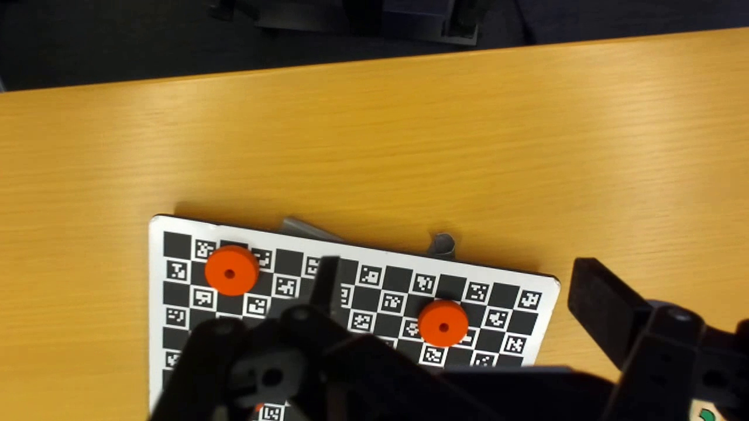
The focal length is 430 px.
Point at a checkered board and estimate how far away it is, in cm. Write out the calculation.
Location: (394, 282)
Edge pixels: (149, 310), (552, 310)
Span in the image = 552 - 149 = 403 px
Real span ≈ 30.3 cm
Distance from the camera = focal length · real span / span in the image = 430 · 30.3 / 403 = 32.3 cm
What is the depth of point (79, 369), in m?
0.36
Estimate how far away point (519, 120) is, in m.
0.30
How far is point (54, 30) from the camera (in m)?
1.18
